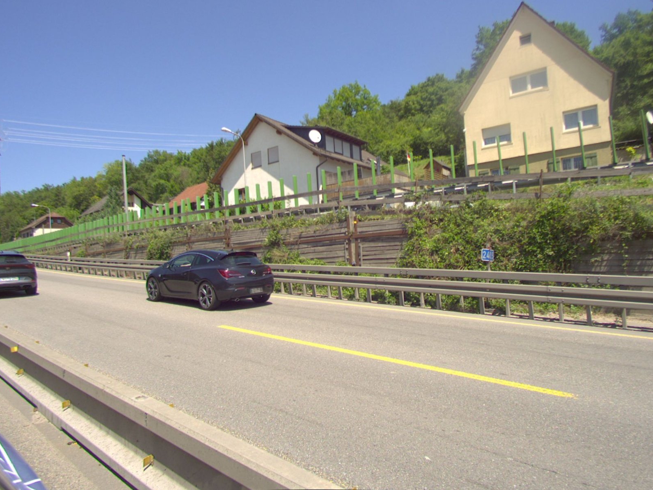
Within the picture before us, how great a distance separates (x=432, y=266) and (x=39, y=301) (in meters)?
11.6

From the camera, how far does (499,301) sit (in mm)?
9217

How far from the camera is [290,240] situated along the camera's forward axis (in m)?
14.4

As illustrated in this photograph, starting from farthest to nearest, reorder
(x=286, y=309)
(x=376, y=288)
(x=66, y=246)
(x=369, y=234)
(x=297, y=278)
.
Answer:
(x=66, y=246) > (x=369, y=234) > (x=376, y=288) > (x=286, y=309) > (x=297, y=278)

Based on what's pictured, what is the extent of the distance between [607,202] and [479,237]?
269 centimetres

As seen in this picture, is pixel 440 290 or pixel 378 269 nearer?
pixel 440 290

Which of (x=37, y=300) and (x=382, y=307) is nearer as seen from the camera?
(x=382, y=307)

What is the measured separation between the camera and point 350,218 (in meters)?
12.6

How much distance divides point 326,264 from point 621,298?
7.95 meters

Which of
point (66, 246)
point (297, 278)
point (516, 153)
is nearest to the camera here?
point (297, 278)

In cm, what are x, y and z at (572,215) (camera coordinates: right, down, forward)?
(541, -62, 900)

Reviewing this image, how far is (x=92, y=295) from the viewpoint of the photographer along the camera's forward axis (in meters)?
13.6

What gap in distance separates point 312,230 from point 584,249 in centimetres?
775

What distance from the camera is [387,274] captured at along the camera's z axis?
10468 mm

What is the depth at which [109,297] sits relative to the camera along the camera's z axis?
43.3ft

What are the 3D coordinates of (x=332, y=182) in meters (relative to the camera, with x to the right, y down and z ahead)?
(0.43, -4.55, 30.32)

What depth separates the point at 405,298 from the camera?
1014 centimetres

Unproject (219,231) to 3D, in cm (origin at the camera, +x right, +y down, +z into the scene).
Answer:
(-456, -58, 1734)

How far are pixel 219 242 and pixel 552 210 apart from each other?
12.4m

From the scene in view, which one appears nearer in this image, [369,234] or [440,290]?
[440,290]

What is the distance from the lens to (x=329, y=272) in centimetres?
1179

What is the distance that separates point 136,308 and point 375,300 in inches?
247

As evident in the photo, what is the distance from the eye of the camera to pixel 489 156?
25.0 m
